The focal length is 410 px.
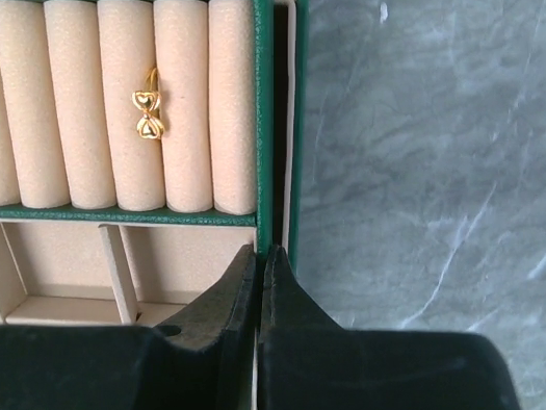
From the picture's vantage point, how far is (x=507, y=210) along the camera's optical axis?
0.206 metres

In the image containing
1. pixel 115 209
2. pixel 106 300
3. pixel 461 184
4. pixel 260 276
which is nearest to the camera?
pixel 260 276

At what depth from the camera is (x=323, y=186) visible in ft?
0.693

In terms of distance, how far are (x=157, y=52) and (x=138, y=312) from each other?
0.099 m

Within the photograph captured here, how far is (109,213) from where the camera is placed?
0.444 feet

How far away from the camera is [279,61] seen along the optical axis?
135mm

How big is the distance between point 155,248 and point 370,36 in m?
0.135

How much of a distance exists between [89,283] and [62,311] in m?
0.014

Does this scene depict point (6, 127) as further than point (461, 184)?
No

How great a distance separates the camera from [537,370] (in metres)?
0.231

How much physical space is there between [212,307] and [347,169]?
0.136 m

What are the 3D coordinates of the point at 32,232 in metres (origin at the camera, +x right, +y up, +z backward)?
(-0.092, -0.011, -0.157)

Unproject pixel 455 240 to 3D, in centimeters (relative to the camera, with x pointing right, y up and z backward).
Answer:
(9.6, -1.9, -21.3)

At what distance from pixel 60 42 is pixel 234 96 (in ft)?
0.177

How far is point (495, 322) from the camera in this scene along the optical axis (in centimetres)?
22.5

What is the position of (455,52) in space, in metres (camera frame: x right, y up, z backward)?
(0.084, 0.071, -0.187)

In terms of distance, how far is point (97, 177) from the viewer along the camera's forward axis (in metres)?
0.133

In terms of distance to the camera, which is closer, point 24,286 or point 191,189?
point 191,189

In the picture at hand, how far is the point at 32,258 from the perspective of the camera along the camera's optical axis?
0.529 ft

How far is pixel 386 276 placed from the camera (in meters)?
0.222

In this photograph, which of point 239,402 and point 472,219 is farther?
point 472,219

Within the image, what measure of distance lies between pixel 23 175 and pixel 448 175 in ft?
0.604

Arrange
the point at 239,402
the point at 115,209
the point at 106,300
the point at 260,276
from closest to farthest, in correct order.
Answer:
the point at 239,402 < the point at 260,276 < the point at 115,209 < the point at 106,300
